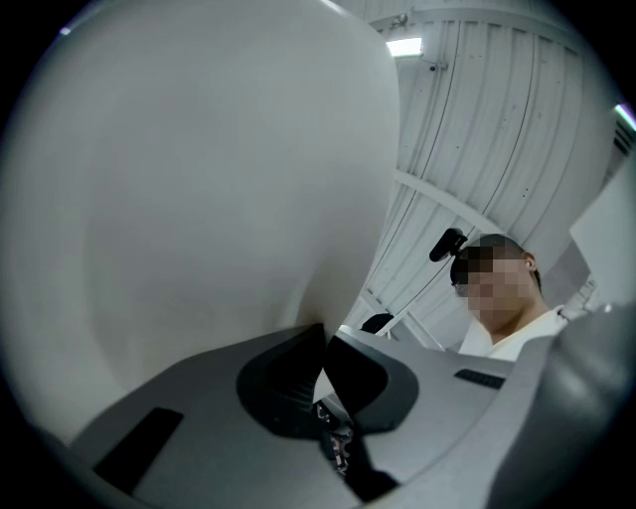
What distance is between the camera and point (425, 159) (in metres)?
1.224

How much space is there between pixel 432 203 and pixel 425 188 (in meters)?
0.224

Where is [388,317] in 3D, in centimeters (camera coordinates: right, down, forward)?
(40.3, 38.3, 81.0)

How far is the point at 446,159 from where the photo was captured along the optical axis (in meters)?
1.051

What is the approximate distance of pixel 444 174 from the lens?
44.28 inches

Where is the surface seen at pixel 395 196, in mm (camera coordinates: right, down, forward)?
(936, -721, 1705)

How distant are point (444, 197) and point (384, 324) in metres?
1.247

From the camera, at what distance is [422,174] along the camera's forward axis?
1310 mm

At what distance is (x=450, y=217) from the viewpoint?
1201 mm

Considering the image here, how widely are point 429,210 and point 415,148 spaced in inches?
27.39

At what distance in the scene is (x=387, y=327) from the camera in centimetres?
74.6

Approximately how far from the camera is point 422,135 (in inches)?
44.88

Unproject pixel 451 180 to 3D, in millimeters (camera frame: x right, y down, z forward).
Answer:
(1265, -708, 1085)

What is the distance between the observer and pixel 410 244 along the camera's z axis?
170.0 centimetres

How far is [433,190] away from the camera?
3.809ft
